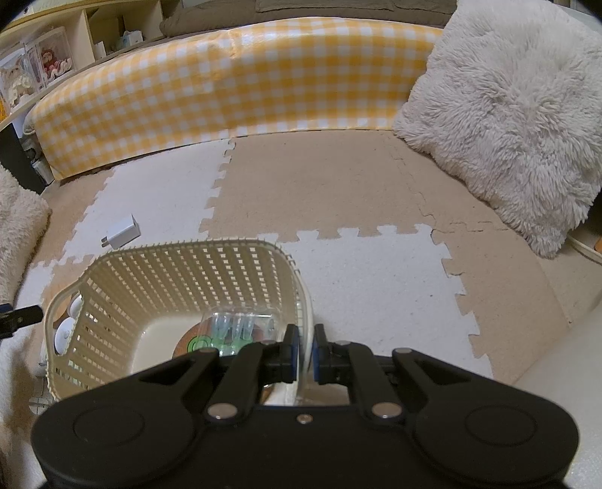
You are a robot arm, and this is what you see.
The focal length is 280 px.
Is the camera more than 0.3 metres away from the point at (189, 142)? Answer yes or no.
Yes
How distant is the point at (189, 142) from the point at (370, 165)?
0.371 metres
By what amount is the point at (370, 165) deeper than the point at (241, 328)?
0.180 metres
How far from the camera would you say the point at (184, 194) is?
0.406 metres
